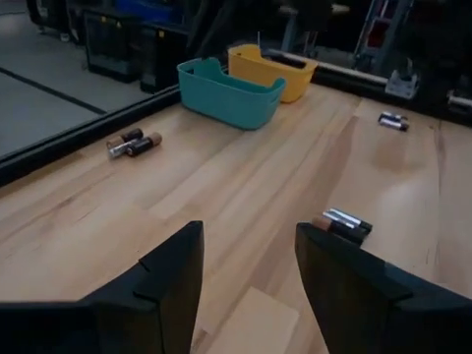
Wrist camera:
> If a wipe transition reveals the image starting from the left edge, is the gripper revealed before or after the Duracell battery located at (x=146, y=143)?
After
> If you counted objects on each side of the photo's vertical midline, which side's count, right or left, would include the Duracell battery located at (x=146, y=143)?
Left
